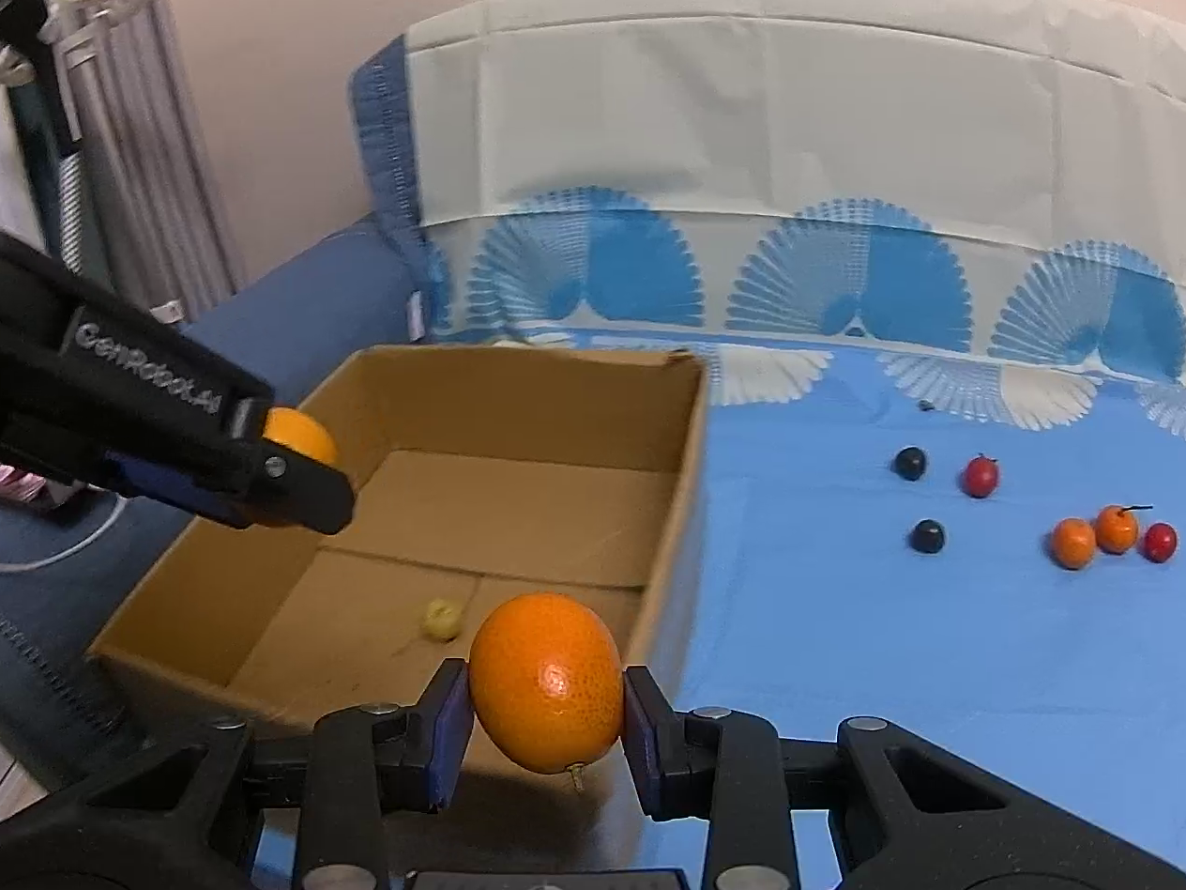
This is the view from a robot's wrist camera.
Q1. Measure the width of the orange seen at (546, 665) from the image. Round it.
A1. around 3 cm

